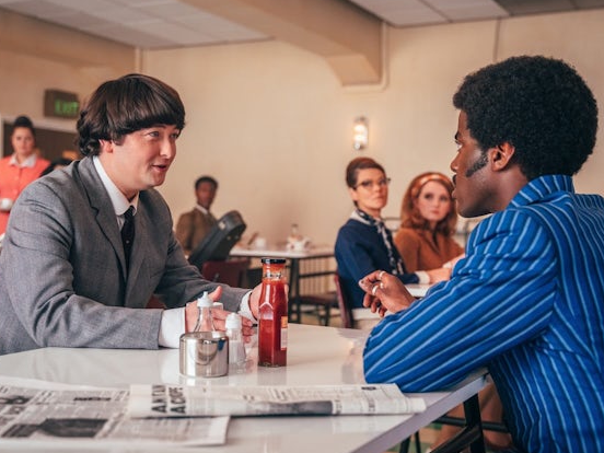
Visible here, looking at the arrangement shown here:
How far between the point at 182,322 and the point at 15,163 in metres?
5.13

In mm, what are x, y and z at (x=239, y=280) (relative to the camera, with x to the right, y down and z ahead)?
(-390, 336, 4689)

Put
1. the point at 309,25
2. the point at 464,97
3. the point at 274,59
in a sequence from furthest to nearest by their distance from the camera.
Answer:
the point at 274,59 > the point at 309,25 > the point at 464,97

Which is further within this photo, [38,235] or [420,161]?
[420,161]

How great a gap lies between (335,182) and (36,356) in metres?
6.91

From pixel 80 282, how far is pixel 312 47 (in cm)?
596

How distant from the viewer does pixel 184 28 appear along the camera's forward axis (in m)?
8.24

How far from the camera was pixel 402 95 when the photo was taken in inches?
313

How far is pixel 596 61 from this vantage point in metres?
7.06

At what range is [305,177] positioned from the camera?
8.47 meters

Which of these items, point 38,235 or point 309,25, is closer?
point 38,235

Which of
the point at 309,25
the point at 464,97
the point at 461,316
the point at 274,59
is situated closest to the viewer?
the point at 461,316

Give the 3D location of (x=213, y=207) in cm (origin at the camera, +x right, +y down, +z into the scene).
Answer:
(-107, -23, 916)

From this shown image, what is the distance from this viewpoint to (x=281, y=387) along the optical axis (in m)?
1.21

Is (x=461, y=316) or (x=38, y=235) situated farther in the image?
(x=38, y=235)

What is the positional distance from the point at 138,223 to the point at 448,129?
617 centimetres

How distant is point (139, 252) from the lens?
1873 millimetres

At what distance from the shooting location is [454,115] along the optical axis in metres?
7.58

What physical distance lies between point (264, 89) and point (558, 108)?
761 centimetres

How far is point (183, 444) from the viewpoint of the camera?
0.93m

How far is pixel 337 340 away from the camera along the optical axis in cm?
170

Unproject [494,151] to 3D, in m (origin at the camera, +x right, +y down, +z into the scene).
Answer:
(0.35, -0.14, 1.36)

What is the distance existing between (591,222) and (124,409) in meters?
0.80
